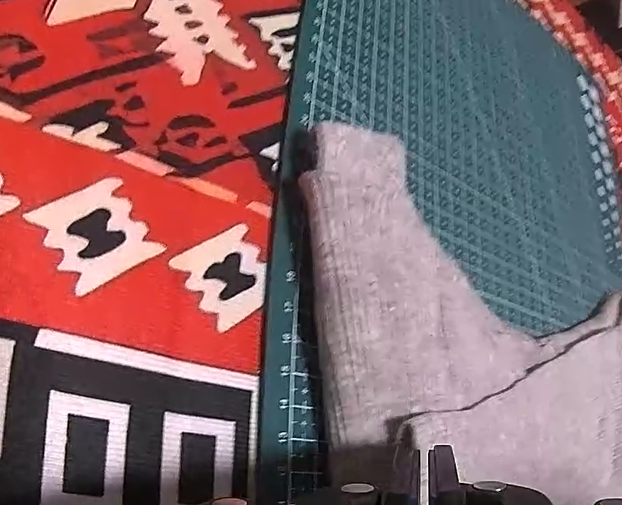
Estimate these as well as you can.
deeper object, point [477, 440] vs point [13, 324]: point [477, 440]
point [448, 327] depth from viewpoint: 20.4 centimetres
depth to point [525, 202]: 31.0 centimetres
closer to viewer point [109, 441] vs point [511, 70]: point [109, 441]
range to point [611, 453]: 26.3 centimetres
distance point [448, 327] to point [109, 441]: 12.2 centimetres
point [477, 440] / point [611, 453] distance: 12.2 centimetres
